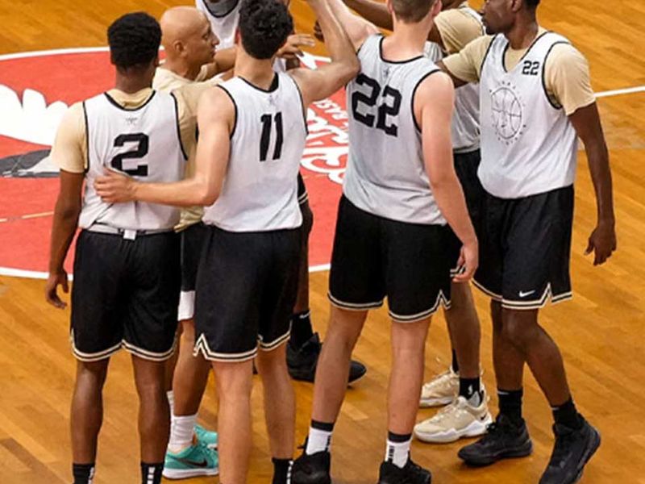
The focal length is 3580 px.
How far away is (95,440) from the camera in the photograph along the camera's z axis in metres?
13.4

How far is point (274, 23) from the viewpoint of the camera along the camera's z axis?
40.8ft

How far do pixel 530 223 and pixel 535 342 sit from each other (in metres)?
0.49

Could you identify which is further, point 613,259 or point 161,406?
point 613,259

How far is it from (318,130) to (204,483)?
25.4 ft

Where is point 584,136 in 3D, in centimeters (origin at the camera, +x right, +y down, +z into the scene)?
(98, -40, 1345)

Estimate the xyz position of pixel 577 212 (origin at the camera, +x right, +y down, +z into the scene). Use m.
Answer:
(1.41, -0.16, 19.81)

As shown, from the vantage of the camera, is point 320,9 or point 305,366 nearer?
point 320,9

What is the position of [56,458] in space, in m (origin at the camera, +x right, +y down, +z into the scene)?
(-1.08, 0.88, 14.54)

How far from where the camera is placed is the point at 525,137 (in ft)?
45.0

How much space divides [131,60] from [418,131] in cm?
121

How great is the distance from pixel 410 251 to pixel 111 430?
6.96 ft

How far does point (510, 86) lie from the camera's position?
13664 mm

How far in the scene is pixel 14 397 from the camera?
50.9 ft

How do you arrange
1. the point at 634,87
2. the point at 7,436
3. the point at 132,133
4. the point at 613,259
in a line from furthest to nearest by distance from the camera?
the point at 634,87 > the point at 613,259 > the point at 7,436 > the point at 132,133

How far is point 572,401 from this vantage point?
1436cm

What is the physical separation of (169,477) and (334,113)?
27.2 ft

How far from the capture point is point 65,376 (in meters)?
16.0

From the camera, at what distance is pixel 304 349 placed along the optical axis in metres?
16.2

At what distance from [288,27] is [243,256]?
860 millimetres

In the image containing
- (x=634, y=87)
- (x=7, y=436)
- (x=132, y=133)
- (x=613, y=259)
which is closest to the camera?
(x=132, y=133)

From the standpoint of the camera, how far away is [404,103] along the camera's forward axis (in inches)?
515

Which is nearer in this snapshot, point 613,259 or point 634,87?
point 613,259
